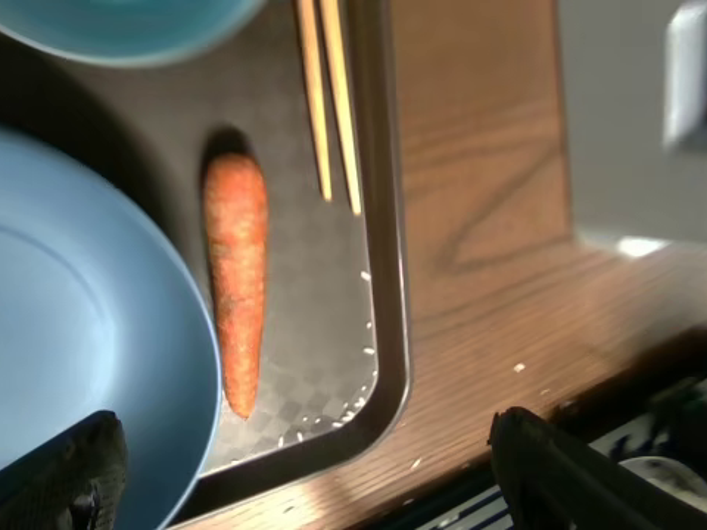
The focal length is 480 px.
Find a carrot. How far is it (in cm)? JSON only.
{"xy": [236, 280], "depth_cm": 21.3}
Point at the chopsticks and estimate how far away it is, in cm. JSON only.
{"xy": [340, 92], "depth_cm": 21.7}
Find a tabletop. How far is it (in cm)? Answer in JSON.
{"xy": [477, 175], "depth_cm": 26.2}
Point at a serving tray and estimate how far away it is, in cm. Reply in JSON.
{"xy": [324, 354], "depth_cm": 26.0}
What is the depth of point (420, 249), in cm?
26.4
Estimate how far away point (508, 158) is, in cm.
26.5
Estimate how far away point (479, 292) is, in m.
0.29
